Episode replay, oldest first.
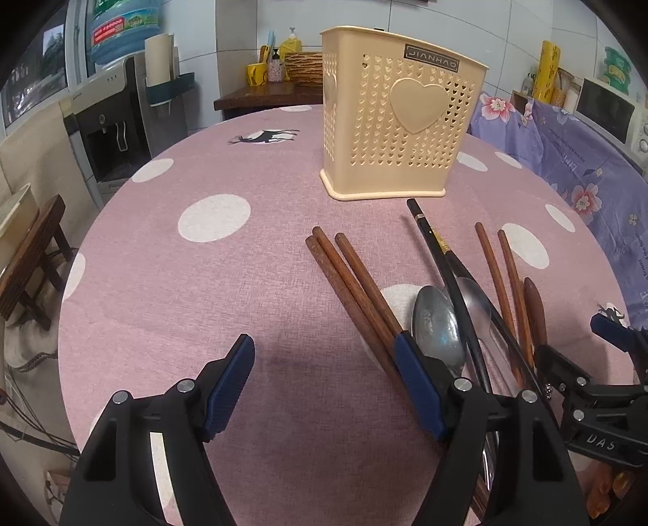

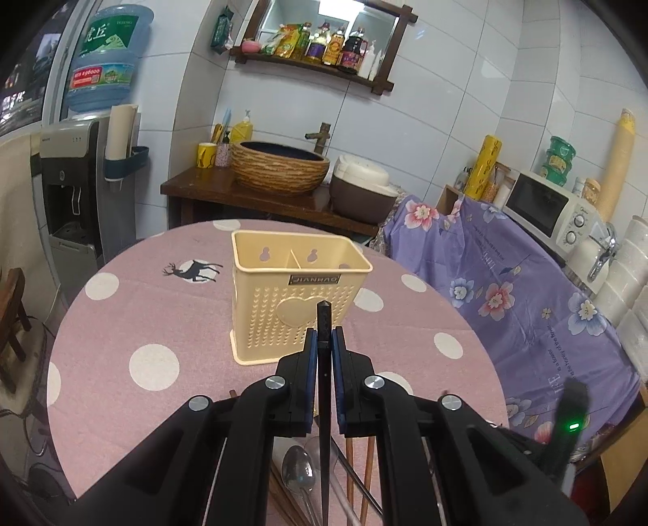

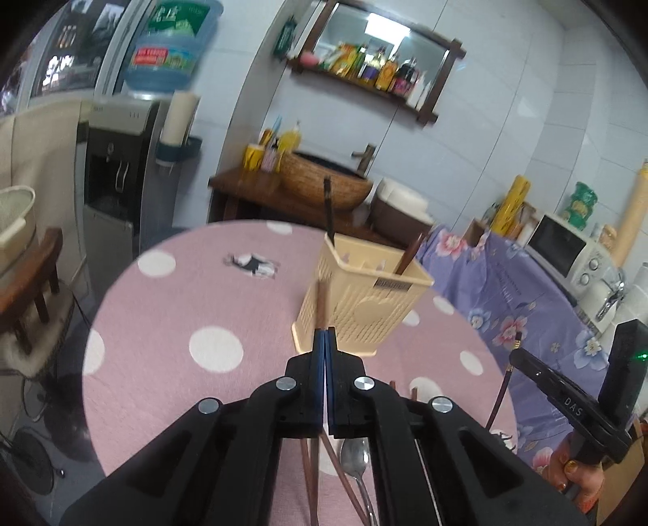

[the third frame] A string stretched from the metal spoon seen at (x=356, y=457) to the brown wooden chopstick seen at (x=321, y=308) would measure 0.183 metres.
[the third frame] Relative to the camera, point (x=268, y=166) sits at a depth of 1.043 metres.
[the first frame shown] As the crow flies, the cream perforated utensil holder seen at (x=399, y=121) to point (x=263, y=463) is 0.245 metres.
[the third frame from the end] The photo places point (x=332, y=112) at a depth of 0.173 metres.
